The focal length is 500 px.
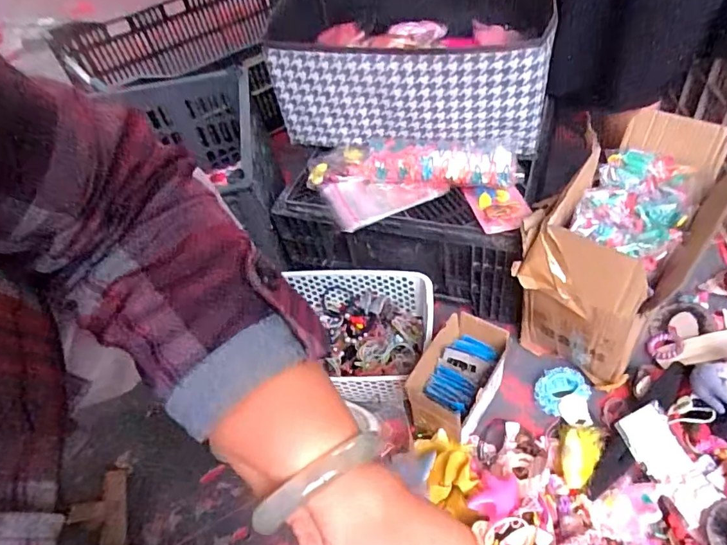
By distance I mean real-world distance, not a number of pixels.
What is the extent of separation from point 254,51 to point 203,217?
97.9 centimetres

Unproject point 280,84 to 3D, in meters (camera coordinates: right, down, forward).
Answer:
(-0.120, -0.285, 0.805)

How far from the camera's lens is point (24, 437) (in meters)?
0.233

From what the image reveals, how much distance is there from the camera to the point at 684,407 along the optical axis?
2.038 ft

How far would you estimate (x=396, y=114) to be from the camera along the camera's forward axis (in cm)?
77.6

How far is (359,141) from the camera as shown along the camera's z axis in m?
0.848

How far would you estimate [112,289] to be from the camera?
0.909 feet

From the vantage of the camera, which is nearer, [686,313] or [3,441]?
[3,441]

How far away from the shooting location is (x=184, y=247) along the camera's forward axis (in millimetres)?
285

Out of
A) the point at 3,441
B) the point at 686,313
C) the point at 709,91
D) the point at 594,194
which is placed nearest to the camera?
the point at 3,441

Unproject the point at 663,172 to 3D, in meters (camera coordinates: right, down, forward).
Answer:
(0.430, -0.143, 0.675)

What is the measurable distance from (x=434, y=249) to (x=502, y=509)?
38.0 centimetres

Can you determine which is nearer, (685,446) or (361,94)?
(685,446)

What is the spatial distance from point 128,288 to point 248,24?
143.7cm

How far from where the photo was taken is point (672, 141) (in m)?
0.686

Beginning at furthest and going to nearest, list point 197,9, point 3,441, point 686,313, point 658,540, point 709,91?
point 197,9 > point 709,91 > point 686,313 > point 658,540 > point 3,441

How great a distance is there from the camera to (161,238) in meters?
0.284

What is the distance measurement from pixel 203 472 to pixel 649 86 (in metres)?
1.023

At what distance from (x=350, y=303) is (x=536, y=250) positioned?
353 mm

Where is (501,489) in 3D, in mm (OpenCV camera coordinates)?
(161, 250, 545)

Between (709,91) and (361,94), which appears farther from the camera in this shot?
(709,91)

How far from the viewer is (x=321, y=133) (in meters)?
0.857

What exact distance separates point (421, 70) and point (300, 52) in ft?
0.576
